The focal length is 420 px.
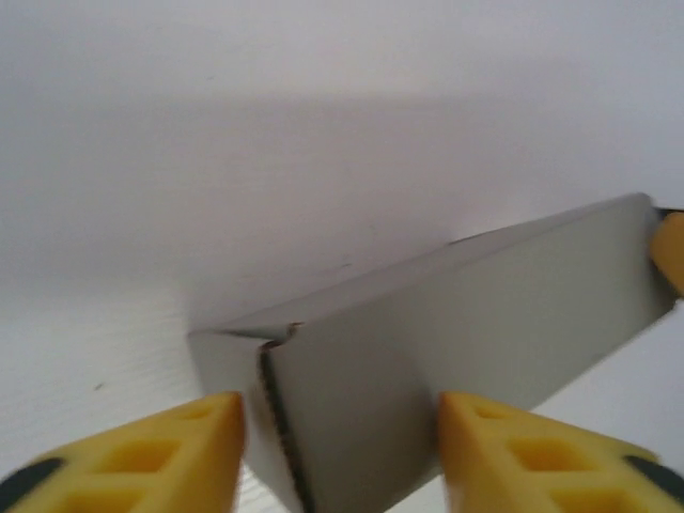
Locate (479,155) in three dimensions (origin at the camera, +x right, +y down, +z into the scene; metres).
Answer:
(0.082, -0.059, 0.243)

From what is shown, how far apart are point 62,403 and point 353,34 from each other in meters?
0.198

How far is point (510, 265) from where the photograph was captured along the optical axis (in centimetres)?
10.9

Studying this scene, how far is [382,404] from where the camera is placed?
0.086m

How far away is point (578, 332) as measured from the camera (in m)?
0.117

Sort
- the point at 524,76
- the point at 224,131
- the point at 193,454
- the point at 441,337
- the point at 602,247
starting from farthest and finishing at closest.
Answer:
the point at 524,76
the point at 224,131
the point at 602,247
the point at 441,337
the point at 193,454

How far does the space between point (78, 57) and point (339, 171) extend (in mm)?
110

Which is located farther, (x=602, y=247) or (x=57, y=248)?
(x=57, y=248)

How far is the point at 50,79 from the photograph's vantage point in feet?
0.470

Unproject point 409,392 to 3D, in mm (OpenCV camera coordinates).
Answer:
(15, 29, 90)

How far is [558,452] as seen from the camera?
0.070 meters

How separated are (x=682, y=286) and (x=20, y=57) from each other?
0.215 meters

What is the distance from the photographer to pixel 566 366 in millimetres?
115

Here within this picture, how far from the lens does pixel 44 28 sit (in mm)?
143

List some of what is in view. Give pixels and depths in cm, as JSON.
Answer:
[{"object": "paper box", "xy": [428, 331], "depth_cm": 9.5}]

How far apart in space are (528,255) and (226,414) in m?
0.085

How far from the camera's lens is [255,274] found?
0.178m

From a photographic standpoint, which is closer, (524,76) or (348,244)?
(348,244)
